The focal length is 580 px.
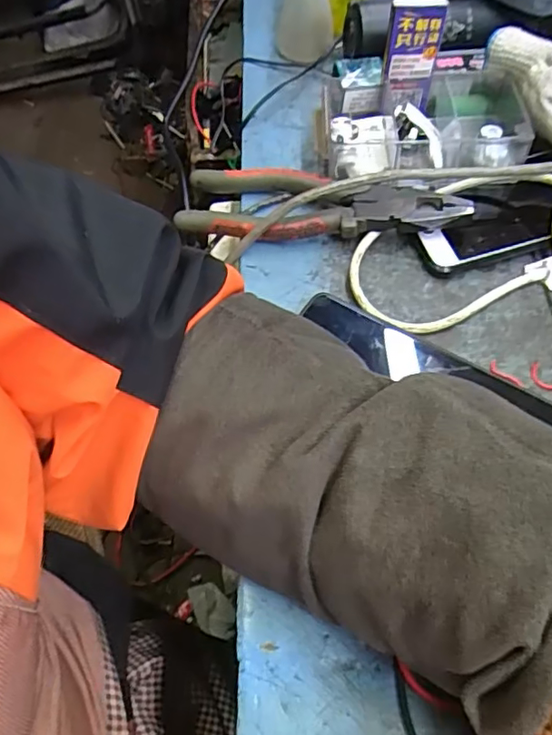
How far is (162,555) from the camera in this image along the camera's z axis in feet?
3.465

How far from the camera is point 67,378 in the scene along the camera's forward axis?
208 millimetres

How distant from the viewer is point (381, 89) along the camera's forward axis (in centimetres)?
44.2

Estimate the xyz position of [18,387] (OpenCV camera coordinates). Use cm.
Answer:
(-9.2, 0.7, 20.6)

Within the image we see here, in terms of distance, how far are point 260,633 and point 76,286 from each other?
0.186 meters

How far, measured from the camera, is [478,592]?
178 mm

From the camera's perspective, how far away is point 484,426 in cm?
20.9

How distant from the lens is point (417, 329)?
365 millimetres

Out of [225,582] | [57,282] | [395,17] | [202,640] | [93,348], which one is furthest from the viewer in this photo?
[225,582]

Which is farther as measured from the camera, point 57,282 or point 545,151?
point 545,151

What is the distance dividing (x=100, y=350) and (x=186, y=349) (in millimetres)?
51

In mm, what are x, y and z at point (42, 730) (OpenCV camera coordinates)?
(-105, 163, 262)

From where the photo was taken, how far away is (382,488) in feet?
0.687

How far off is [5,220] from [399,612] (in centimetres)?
18.2

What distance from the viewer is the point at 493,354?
362 millimetres

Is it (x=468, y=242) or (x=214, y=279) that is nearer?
(x=214, y=279)

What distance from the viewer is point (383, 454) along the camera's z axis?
21.6cm

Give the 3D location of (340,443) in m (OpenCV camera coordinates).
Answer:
(0.024, 0.028, 0.217)

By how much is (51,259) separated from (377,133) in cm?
33.8

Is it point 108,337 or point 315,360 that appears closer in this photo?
point 108,337

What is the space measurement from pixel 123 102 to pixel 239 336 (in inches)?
62.42

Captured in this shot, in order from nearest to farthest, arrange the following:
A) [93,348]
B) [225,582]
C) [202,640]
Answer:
[93,348], [202,640], [225,582]

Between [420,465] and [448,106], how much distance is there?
14.25 inches
